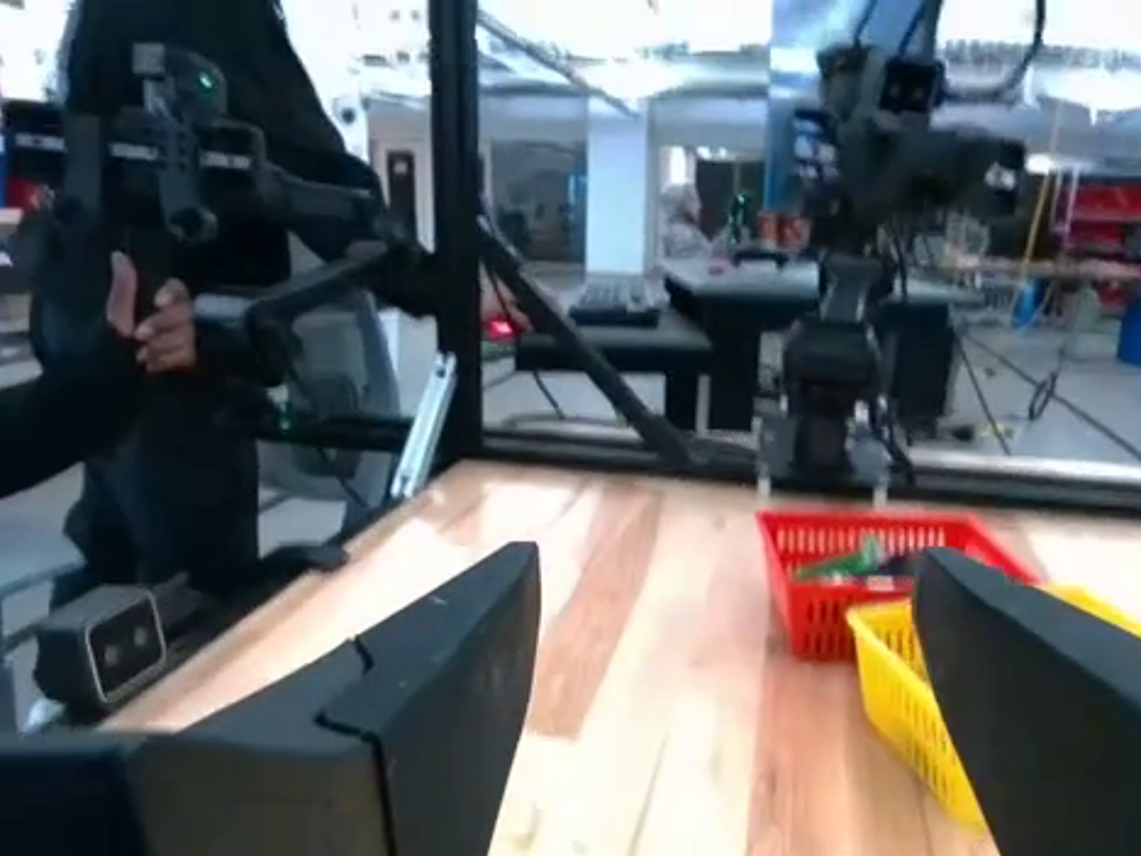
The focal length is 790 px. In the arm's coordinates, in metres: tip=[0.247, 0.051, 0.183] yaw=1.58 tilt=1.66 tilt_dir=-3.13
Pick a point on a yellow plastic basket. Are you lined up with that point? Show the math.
Yellow plastic basket: pixel (893, 679)
Going straight down, the gripper lands: below the image
Error right in the image ≈ 0.112 m
Error up in the image ≈ 0.237 m
Image right, in the arm's axes = (cos(yaw), sin(yaw)) = (cos(1.58), sin(1.58)) = (-0.009, 1.000)
Image up, in the arm's axes = (-sin(yaw), cos(yaw)) = (-1.000, -0.009)
Move = error right × image right + error up × image up = 0.112 × (-0.009, 1.000) + 0.237 × (-1.000, -0.009) = (-0.238, 0.110) m
Target = tip + move = (0.247, 0.051) + (-0.238, 0.110) = (0.009, 0.161) m
Length of the move = √((-0.238)² + 0.110²) = 0.262 m
Lined up (within 0.02 m)? 0.262 ≥ 0.02, so no
